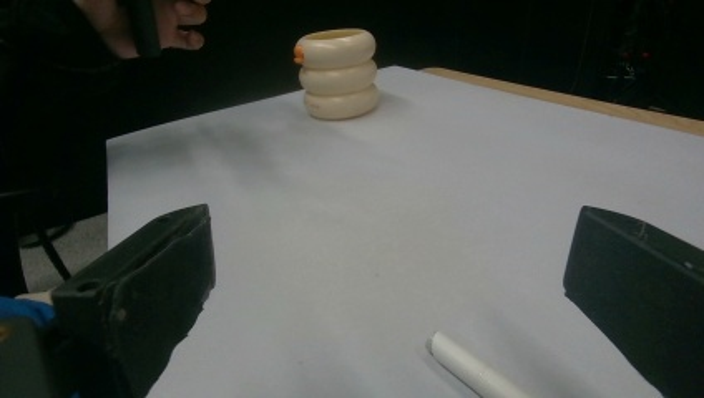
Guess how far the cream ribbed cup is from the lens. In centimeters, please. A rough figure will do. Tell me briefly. About 44 cm.
